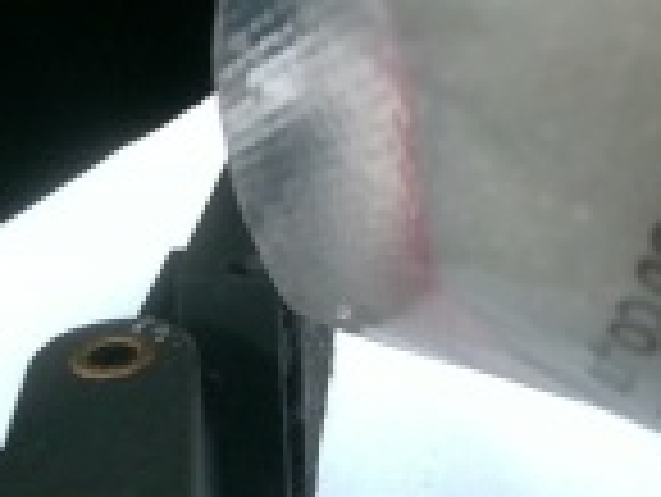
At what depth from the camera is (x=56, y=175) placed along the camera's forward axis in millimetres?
445

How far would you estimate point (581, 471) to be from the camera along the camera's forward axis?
26.5cm

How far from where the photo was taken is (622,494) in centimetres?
25.6

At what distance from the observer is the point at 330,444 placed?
29.8 centimetres

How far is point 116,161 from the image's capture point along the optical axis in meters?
0.432
